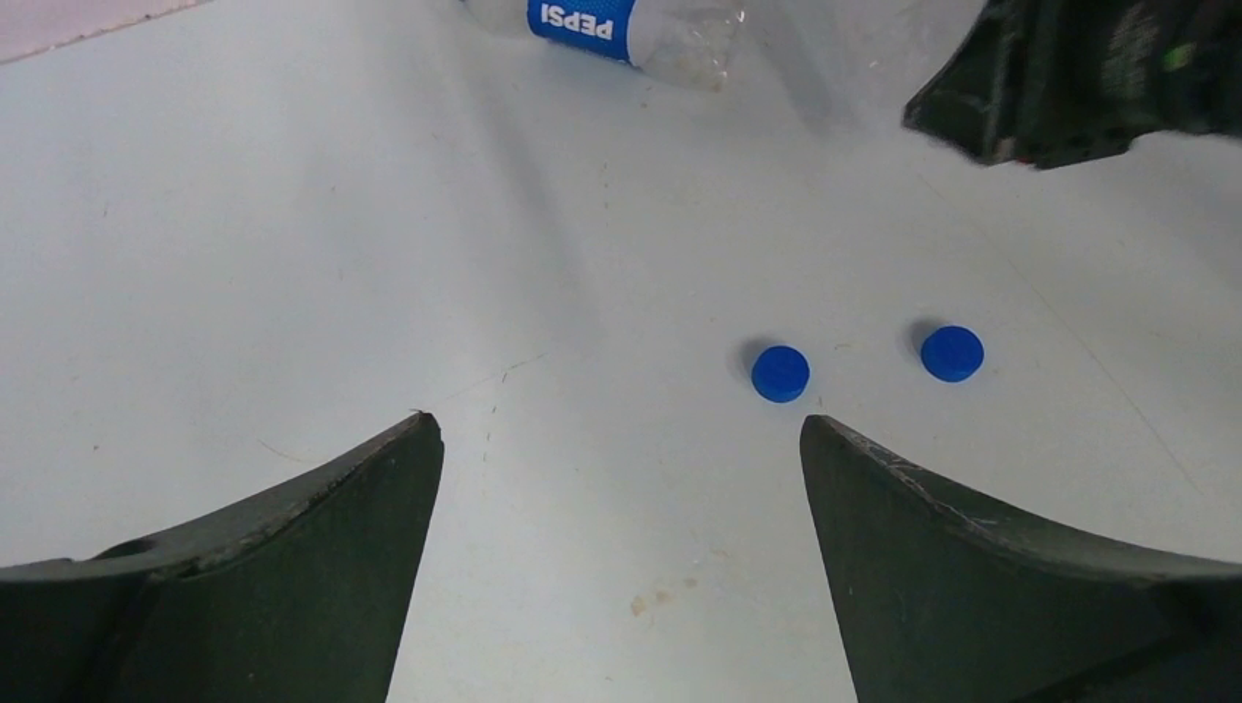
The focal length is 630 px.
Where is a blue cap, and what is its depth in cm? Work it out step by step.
Position in the image: (782, 369)
Edge pixels: (752, 374), (809, 374)
Size in the image = 809 - 752 = 57 px
Actual size ~ 3.1 cm
Distance from the camera = focal length * actual size / size in the image = 630 * 3.1 / 57 = 34.3 cm
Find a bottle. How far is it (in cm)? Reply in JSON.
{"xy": [665, 35], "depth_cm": 40.8}
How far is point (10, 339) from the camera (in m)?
0.378
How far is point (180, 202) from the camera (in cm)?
41.5
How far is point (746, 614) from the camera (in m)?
0.306
